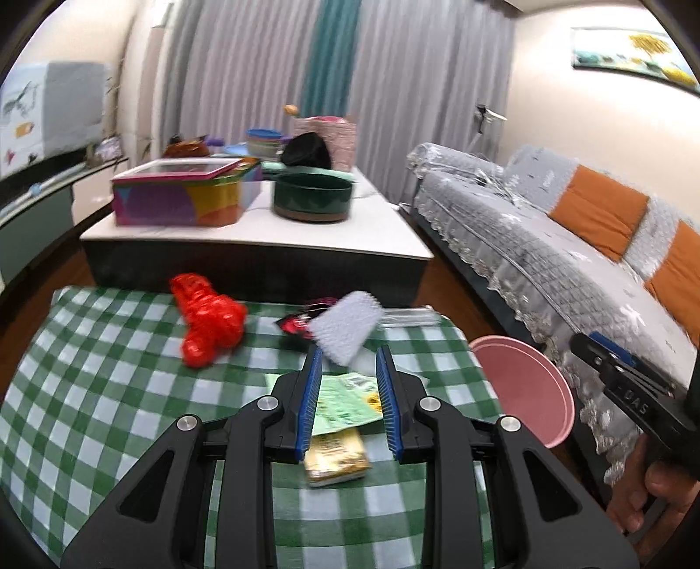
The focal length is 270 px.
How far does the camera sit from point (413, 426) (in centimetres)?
7.2

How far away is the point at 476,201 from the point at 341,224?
87.8cm

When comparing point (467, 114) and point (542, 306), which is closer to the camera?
point (542, 306)

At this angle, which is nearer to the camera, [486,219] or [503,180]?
[486,219]

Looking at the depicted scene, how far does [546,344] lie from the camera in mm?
650

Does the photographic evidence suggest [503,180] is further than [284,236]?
Yes

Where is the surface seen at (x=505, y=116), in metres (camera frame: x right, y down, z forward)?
(1.394, -1.520, 1.767)

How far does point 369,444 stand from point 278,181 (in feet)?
1.278

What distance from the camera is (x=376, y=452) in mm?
226

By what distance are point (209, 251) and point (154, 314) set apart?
13.1 centimetres

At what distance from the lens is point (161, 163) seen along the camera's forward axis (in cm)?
38.2

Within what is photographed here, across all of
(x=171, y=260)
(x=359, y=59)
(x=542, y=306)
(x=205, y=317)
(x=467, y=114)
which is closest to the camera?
(x=205, y=317)

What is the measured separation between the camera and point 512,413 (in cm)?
46.6

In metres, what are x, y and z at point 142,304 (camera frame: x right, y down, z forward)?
(-0.321, 0.030, 0.325)

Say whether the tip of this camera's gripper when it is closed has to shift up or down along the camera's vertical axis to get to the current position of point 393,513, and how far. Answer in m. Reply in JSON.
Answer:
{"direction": "down", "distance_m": 0.166}

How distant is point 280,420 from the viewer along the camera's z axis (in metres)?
0.075

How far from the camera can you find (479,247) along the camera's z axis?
101.7 cm

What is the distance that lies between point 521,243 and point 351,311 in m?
0.759

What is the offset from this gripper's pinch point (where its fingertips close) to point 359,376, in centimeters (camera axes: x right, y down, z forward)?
(1.1, 7.3, 17.7)

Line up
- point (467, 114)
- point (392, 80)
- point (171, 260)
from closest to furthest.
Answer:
1. point (171, 260)
2. point (392, 80)
3. point (467, 114)

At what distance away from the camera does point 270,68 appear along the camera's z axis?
4.757 feet

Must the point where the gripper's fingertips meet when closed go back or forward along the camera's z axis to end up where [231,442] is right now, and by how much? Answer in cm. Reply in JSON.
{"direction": "back", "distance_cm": 7.1}

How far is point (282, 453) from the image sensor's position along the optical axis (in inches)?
2.54

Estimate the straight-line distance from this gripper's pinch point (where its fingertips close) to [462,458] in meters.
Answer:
0.082

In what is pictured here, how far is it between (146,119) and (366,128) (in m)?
1.654

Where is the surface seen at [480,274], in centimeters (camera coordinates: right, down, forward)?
(52.8, -4.6, 100.3)

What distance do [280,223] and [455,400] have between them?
1.156ft
